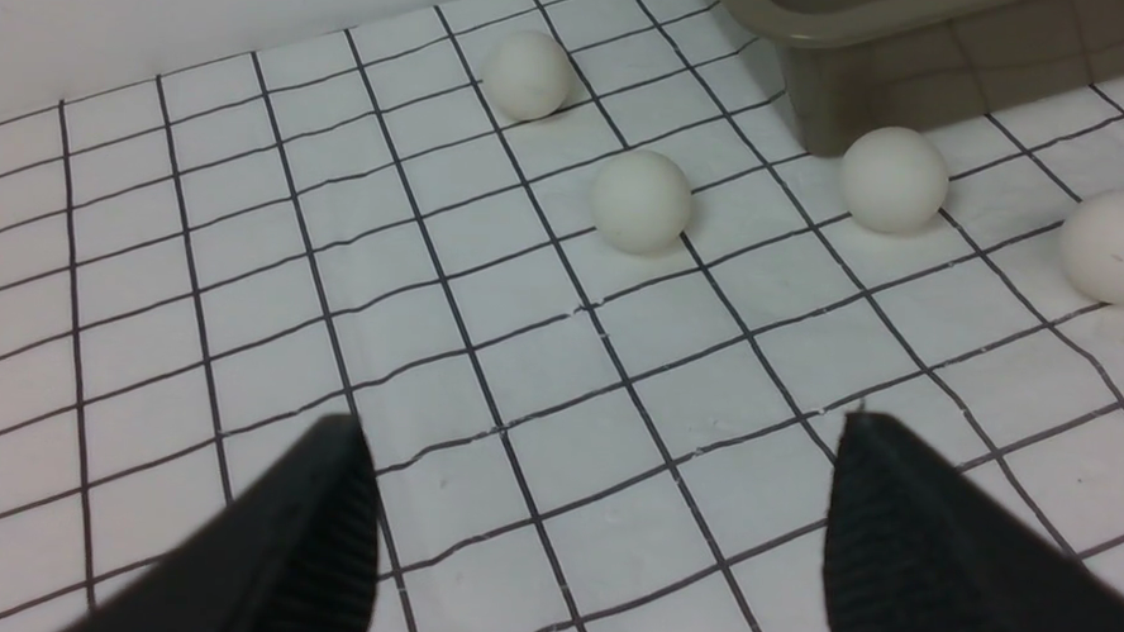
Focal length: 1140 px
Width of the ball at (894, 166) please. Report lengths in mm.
40 mm

